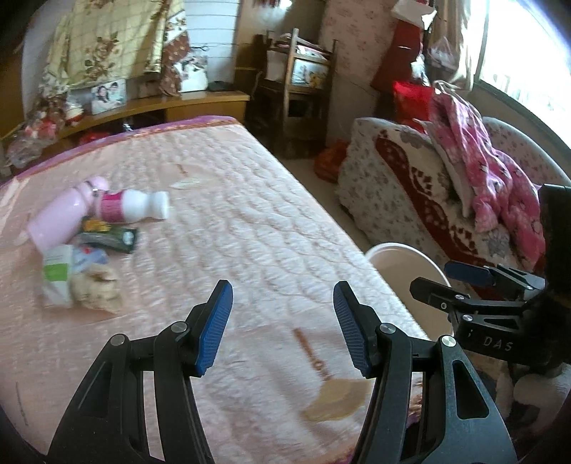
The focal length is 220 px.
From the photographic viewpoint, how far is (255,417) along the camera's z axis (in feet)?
0.447

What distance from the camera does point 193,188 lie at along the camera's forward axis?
1.136 feet

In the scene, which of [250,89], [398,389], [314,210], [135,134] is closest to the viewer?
[398,389]

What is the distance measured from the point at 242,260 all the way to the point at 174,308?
99mm

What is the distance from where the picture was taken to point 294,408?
0.481ft

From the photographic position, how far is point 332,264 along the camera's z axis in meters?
0.275

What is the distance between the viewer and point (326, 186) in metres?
1.269

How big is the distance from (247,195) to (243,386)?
27.8cm

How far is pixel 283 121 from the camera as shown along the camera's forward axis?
1259 millimetres

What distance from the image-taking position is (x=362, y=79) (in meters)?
1.250

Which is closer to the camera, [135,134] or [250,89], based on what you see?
[135,134]

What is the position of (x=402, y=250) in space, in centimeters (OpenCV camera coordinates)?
(27.0, 3.7, 44.5)

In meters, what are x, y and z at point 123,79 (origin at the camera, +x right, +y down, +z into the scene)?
(-1.032, -1.000, 0.867)

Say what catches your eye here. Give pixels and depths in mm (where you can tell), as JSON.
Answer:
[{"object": "green-and-white packet", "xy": [57, 270]}, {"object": "pink label", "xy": [112, 207], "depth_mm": 229}, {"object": "pink bottle", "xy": [59, 218]}, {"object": "crumpled beige wad", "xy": [95, 289]}, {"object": "dark green wrapper", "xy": [111, 237], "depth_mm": 208}, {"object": "wooden chair", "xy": [296, 96], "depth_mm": 1246}]

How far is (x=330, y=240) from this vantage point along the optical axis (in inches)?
11.99

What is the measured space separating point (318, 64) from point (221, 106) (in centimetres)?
69.9

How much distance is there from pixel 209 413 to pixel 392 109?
1686mm

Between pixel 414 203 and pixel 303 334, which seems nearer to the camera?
pixel 303 334
